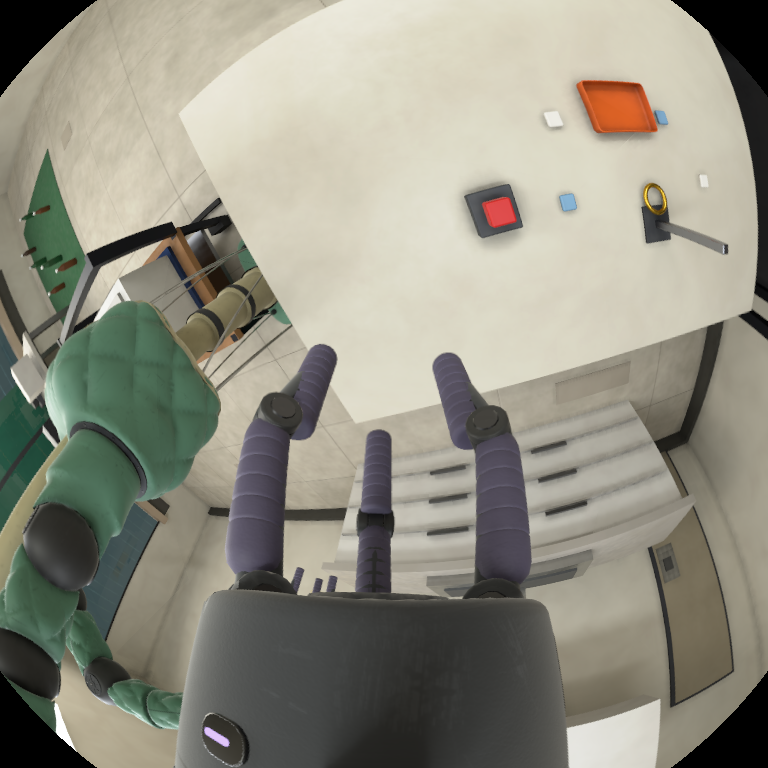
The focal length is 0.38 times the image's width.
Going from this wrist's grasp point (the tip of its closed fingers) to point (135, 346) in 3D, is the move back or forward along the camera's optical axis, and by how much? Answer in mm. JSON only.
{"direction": "forward", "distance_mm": 229}

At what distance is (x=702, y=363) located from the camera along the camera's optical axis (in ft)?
3.851

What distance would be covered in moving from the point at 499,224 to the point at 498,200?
4.4cm

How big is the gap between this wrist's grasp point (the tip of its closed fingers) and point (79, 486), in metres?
0.418

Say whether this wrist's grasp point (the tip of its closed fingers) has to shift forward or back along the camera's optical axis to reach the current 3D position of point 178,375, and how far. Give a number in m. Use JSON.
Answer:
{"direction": "forward", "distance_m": 0.304}

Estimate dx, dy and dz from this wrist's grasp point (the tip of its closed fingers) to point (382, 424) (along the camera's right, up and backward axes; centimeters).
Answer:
(-0.9, -26.2, -179.2)

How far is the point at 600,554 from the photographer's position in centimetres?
109.1

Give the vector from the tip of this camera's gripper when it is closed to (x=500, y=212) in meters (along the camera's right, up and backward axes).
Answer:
(0.201, 0.304, -0.279)

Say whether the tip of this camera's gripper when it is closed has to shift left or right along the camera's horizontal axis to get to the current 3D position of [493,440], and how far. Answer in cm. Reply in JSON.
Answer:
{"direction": "right", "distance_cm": 3.2}

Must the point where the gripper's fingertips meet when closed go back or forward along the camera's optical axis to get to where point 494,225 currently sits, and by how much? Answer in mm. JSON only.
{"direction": "forward", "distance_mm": 295}

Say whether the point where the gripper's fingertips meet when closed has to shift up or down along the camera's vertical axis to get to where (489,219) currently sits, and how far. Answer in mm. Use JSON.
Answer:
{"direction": "up", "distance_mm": 297}

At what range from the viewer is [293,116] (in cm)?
38.9

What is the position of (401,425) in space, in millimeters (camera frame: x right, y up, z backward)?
(116, -276, -1904)

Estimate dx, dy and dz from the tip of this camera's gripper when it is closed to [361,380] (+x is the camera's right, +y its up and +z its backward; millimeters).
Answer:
(-60, 18, -648)

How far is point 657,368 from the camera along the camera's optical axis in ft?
4.337

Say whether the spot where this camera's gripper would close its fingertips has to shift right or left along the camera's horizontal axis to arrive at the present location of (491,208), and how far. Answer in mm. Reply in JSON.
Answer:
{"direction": "right", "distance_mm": 184}

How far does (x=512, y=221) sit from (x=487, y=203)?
0.054 metres

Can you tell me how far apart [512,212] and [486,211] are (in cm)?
4.6

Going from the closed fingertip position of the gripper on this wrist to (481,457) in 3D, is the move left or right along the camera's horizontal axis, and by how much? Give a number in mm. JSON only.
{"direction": "right", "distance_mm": 28}

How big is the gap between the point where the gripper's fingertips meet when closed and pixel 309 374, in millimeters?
39
